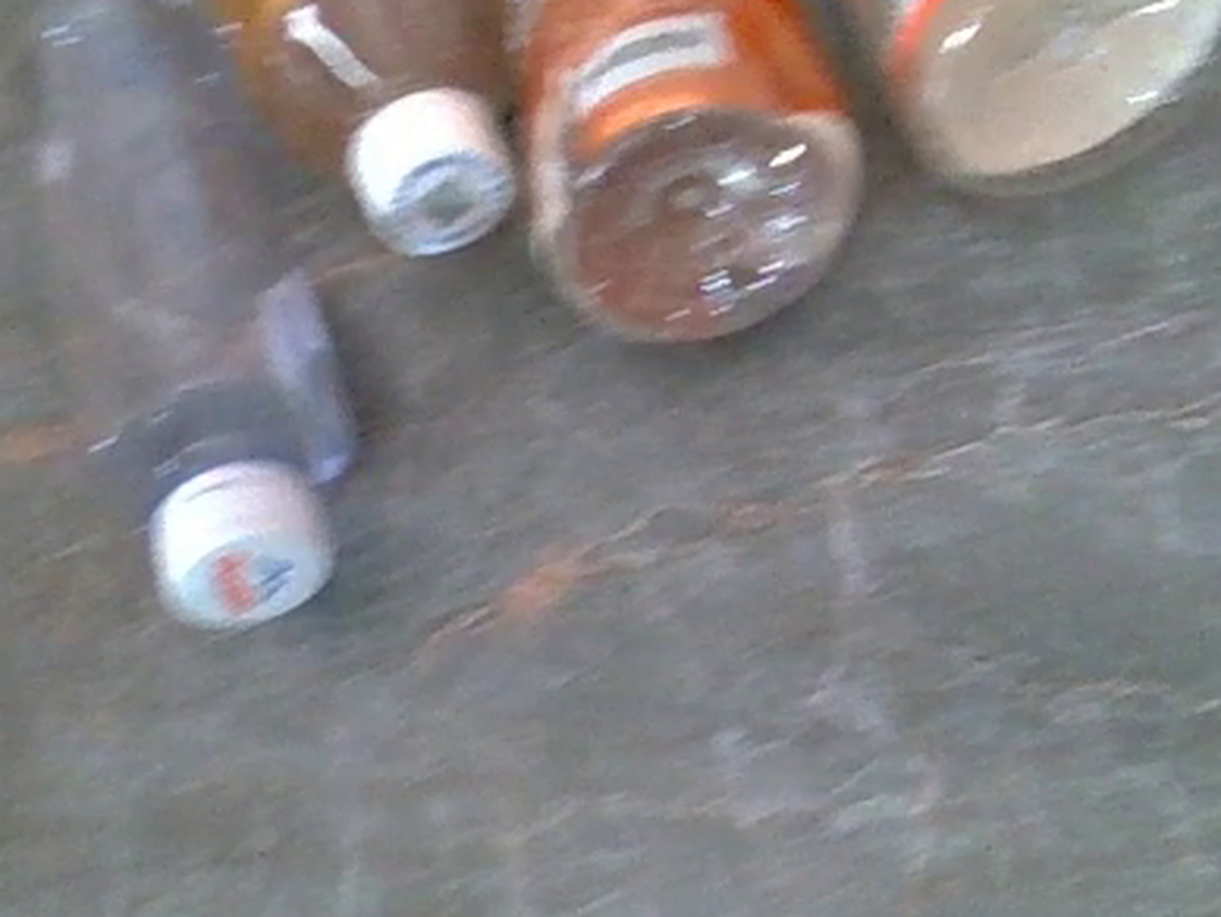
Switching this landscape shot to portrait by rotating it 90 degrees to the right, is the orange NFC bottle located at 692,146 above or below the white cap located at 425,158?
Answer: below
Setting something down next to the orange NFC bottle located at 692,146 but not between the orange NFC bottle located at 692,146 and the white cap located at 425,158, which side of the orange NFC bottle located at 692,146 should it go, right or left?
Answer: right
